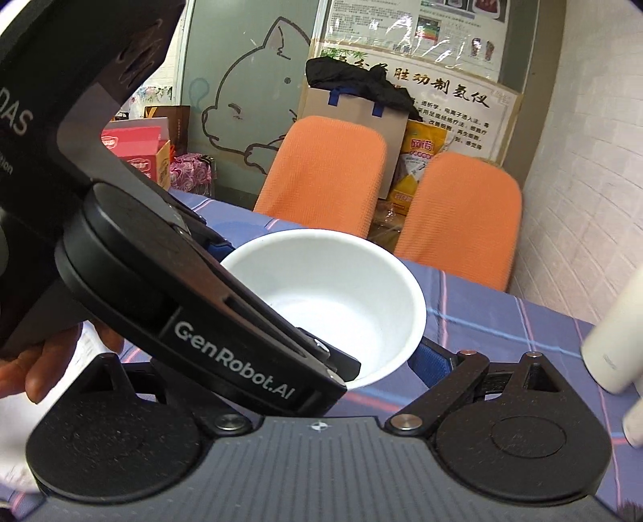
**What's the length of the vector from the surface at [248, 260] to the white bowl seen at [342, 304], in cm? Number only.**
6.0

